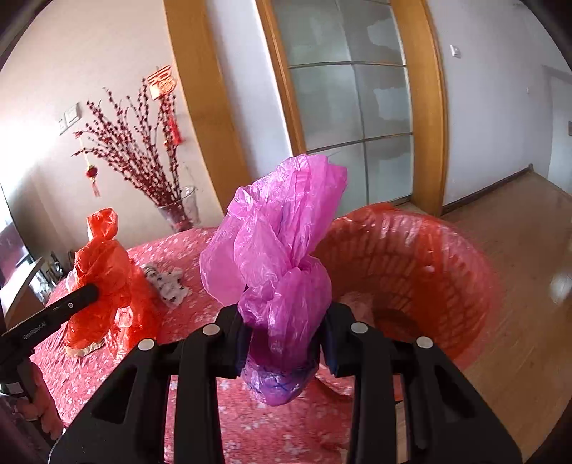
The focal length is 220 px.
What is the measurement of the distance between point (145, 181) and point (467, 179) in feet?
6.523

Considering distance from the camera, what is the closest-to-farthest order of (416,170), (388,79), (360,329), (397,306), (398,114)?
(360,329) < (397,306) < (388,79) < (398,114) < (416,170)

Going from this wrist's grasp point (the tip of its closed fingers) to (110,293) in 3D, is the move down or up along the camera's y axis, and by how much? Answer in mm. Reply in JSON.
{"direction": "down", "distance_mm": 22}

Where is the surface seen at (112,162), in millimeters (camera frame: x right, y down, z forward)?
(-472, -192, 445)

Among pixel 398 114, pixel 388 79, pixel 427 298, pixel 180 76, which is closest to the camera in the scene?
pixel 427 298

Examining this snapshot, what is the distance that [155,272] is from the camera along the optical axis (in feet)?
1.000

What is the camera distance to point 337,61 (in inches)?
37.79

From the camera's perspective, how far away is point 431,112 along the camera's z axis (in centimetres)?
100.3

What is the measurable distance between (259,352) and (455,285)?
0.319 metres

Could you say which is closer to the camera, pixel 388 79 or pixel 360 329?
pixel 360 329

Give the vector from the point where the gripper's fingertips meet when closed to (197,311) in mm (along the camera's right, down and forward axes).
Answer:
(-118, 68, 134)

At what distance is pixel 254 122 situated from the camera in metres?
0.799

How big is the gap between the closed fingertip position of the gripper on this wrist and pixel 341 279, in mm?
261

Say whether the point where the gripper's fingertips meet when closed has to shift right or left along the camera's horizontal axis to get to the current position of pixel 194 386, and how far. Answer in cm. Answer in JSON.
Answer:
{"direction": "left", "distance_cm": 2.7}

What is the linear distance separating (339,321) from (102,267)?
0.215 m

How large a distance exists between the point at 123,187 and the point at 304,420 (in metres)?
1.049

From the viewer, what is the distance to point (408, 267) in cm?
34.7

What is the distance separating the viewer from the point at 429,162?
1211 mm

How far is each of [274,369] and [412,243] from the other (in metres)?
0.325

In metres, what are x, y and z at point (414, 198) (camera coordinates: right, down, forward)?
(1.012, -0.263, 1.502)

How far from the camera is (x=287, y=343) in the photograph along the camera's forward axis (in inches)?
3.22

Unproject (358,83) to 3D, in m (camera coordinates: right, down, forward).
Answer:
(0.441, -0.896, 1.052)

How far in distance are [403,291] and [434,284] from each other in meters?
0.083

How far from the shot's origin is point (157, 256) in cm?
38.5

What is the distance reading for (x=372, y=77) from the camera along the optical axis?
1.040m

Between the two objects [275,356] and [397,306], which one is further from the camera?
[397,306]
